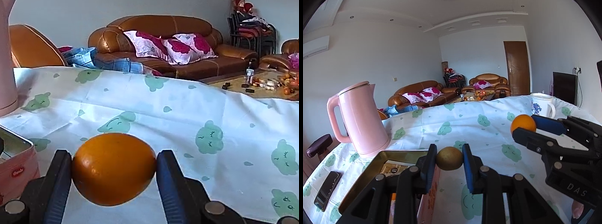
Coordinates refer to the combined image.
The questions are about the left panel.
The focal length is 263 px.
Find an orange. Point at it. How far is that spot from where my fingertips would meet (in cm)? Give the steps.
Where the fingertips would meet: pixel (114, 161), depth ≈ 12.9 cm
Orange: pixel (115, 176), depth ≈ 10.8 cm
Ahead = object depth - fingertip depth = 10.8 - 12.9 = -2.1 cm
Right of the fingertips ≈ 0.0 cm
Down from the fingertips ≈ 0.1 cm
Total distance = √(ahead² + right² + down²) = √((-2.1)² + 0.0² + 0.1²) = 2.1 cm
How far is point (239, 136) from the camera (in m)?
0.356
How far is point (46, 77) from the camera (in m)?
0.530
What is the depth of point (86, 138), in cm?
38.3
